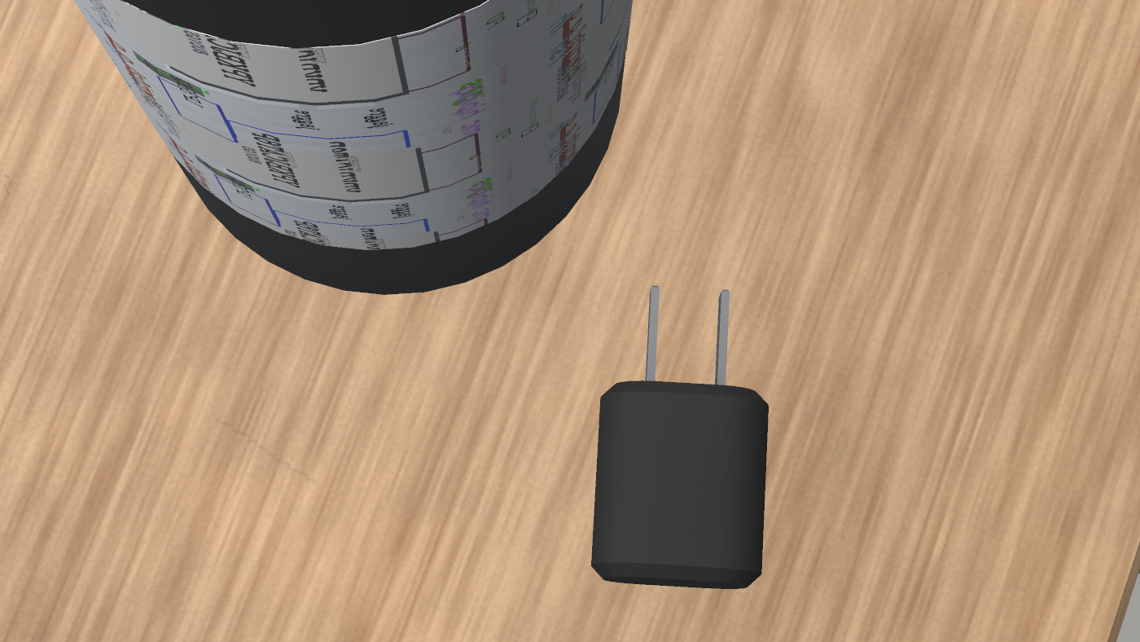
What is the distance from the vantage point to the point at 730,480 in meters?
0.402

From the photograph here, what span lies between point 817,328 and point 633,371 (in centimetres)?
3.5

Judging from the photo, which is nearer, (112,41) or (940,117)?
(112,41)

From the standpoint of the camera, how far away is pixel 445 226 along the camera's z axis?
38.1cm

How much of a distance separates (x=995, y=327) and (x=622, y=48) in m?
0.097

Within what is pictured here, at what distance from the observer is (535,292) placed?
1.410 feet

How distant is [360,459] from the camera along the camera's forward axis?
0.424m

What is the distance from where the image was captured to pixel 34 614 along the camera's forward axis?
41.8 centimetres

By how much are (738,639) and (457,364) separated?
2.84 inches

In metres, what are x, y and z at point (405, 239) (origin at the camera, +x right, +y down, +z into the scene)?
(-0.027, -0.014, 0.384)

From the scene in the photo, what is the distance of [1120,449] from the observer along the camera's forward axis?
426 millimetres

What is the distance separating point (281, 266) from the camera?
42.8 centimetres

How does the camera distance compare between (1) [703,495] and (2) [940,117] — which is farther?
(2) [940,117]

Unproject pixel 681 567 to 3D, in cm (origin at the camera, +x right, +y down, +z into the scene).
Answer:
(1.9, 4.3, 39.9)

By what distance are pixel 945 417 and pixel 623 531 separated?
0.068 metres

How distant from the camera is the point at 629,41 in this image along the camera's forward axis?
1.440 feet

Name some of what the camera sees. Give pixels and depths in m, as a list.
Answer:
- charger (681, 477): 0.401 m

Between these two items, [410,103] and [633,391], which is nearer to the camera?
[410,103]
